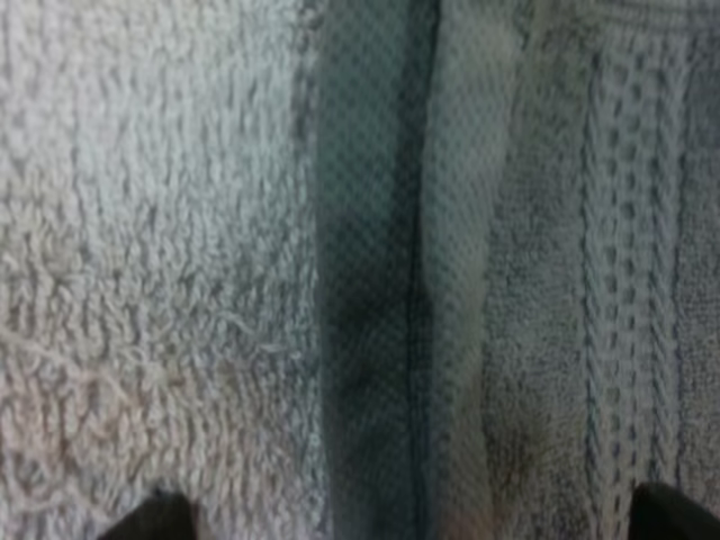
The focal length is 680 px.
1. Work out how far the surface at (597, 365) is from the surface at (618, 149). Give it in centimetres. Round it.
around 4 cm
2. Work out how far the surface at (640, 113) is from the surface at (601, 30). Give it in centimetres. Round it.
around 2 cm
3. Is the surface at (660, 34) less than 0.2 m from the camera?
yes
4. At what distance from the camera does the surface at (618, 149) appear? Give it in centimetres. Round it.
around 13 cm
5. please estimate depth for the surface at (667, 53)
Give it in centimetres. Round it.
around 13 cm
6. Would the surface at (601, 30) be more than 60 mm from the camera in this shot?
yes
